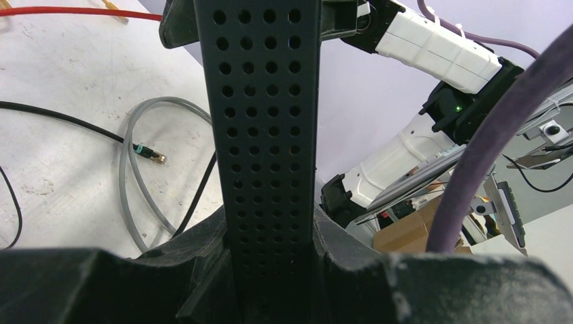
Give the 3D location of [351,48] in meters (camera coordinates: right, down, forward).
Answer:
(0.164, -0.289, 0.715)

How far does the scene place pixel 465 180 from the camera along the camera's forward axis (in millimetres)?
73

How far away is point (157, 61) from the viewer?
57.1 centimetres

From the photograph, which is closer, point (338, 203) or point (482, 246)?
point (338, 203)

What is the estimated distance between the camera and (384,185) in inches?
20.79

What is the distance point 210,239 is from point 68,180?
0.997 ft

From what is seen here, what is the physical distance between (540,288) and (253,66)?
65 millimetres

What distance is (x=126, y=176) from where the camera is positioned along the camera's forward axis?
0.368 metres

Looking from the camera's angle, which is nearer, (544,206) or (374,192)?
(374,192)

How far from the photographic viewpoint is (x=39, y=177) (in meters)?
0.287

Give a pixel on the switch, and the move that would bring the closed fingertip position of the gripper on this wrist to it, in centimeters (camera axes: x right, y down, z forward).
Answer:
[263, 135], offset (-0.1, -2.5, -7.1)

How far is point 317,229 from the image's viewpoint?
0.097 meters

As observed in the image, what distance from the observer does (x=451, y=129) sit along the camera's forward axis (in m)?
0.436

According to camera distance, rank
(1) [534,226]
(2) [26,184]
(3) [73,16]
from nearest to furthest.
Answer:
(2) [26,184] → (3) [73,16] → (1) [534,226]

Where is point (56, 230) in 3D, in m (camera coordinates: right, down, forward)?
(-0.216, 0.061, 0.273)

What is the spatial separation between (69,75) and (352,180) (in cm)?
46.8

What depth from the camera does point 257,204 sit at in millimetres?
88
